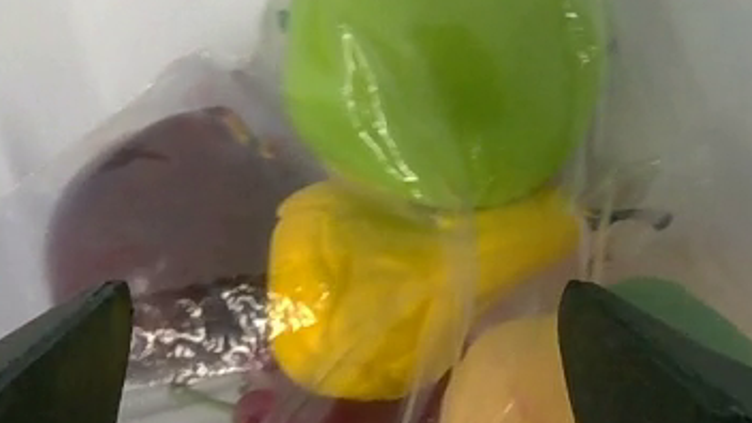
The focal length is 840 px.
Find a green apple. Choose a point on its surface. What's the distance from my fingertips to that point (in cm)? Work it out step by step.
Where the fingertips would meet: at (342, 300), depth ≈ 14.9 cm
Green apple: at (445, 26), depth ≈ 17.3 cm
Forward = object depth - fingertip depth = 17.3 - 14.9 = 2.4 cm
Right of the fingertips ≈ 2.1 cm
Down from the fingertips ≈ -5.3 cm
Distance = sqrt(forward^2 + right^2 + down^2) = sqrt(2.4^2 + 2.1^2 + (-5.3)^2) = 6.2 cm
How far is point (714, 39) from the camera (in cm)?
20.7
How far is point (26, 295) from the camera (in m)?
0.392
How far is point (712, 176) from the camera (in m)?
0.210
